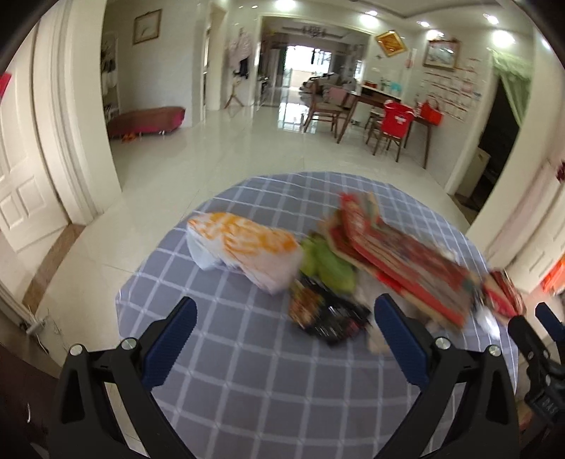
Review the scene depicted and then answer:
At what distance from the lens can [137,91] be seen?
197.5 cm

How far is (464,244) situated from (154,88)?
10.899 ft

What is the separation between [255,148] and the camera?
6.886 ft

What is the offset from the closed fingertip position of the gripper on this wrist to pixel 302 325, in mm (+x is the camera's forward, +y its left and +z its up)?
(47, -16, -43)

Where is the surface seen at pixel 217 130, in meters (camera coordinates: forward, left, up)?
(2.438, 0.841, 1.319)

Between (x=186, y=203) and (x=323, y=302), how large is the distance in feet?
4.54

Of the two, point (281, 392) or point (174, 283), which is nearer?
point (281, 392)

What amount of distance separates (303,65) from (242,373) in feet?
17.00

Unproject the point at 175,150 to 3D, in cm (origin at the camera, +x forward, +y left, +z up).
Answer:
(193.9, 113.0, 87.5)

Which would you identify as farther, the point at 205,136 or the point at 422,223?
the point at 205,136

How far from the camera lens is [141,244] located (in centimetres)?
105.0

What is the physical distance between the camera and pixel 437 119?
209.7cm

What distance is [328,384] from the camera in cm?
14.8

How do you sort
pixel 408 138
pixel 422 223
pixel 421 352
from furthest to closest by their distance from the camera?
1. pixel 408 138
2. pixel 422 223
3. pixel 421 352

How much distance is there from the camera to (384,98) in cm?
299.1

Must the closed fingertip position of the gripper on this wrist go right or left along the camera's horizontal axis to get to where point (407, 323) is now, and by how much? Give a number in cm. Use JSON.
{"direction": "right", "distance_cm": 5.5}

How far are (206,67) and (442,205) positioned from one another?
12.897ft

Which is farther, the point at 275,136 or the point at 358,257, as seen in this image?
the point at 275,136

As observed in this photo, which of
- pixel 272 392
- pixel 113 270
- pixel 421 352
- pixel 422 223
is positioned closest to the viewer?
pixel 421 352

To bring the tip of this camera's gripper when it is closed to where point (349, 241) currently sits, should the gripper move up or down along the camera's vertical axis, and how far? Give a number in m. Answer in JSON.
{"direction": "up", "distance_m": 0.029}

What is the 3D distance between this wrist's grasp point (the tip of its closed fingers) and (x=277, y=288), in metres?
0.07

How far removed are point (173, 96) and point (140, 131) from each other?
0.64 metres

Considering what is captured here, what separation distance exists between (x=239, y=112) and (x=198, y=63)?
128.9 cm

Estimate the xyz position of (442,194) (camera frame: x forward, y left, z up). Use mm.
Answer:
(2080, -1904, 492)

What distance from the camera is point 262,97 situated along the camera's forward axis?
390.9cm

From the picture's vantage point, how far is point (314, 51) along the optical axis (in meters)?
3.40

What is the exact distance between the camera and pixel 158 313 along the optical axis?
173 mm
